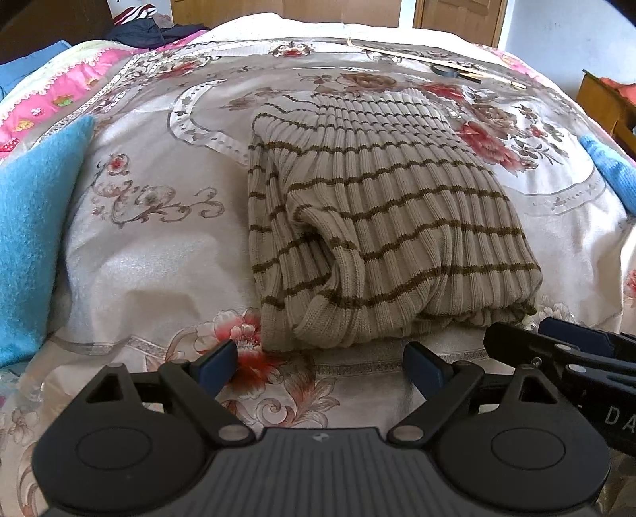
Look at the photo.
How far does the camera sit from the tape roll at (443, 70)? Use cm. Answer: Depth: 52.5 cm.
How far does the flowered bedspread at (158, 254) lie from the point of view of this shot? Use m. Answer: I'd estimate 0.183 m.
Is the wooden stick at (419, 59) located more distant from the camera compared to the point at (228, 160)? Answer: yes
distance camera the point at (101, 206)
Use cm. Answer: 21.5 cm, roughly.
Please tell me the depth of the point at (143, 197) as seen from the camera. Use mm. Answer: Estimated at 219 mm.
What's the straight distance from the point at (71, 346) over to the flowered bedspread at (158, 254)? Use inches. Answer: Around 3.7 in, point to point.
